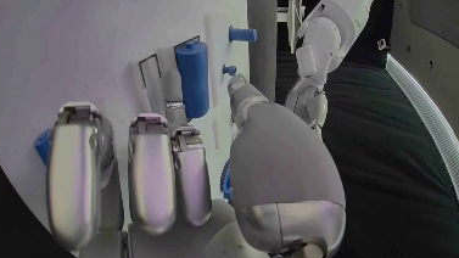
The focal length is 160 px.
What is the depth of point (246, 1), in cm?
31.5
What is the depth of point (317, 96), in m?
0.296
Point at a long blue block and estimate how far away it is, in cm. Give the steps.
Location: (195, 73)
Opposite edges: (181, 81), (208, 76)
Size in pixels = sqrt((208 - 181)^2 + (81 - 76)^2) = 27 px
Real size: about 2.6 cm
Depth = focal length * real size / size in pixels = 160 * 2.6 / 27 = 15.4 cm
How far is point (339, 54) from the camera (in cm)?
28.4
